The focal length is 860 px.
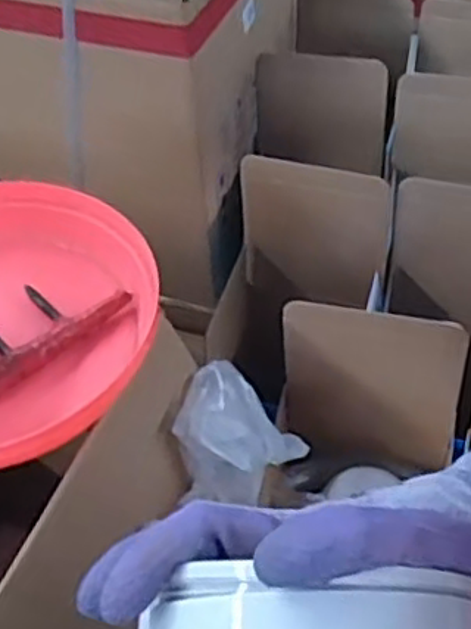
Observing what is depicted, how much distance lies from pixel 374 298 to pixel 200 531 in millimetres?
530

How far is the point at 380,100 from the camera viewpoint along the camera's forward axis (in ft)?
2.80

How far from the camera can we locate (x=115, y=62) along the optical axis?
767mm

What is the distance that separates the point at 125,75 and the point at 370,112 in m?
0.26

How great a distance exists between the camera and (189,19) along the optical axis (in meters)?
0.72

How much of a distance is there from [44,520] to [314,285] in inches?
14.93

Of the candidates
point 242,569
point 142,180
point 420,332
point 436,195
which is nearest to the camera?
point 242,569

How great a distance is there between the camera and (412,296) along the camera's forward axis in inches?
31.65

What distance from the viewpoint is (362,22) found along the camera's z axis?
0.96 meters

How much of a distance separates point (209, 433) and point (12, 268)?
19.6cm

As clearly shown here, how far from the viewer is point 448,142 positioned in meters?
0.87

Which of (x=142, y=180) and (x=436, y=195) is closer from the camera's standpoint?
(x=436, y=195)

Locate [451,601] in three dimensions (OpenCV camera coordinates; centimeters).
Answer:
(7.3, 9.6, 28.7)

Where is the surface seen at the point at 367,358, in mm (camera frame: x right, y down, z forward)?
(100, 33, 644)

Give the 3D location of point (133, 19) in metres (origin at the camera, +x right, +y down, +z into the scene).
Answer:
(-0.086, -0.250, 0.724)

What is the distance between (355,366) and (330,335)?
0.128 ft

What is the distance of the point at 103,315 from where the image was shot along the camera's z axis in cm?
60.9

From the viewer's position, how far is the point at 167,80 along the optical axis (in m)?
0.77

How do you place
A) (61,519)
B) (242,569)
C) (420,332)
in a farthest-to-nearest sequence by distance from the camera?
(420,332), (61,519), (242,569)

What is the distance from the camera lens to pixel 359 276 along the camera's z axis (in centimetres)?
80.2

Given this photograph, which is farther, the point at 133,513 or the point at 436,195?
the point at 436,195

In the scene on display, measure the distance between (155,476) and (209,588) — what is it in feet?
1.08

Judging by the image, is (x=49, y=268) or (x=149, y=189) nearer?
(x=49, y=268)
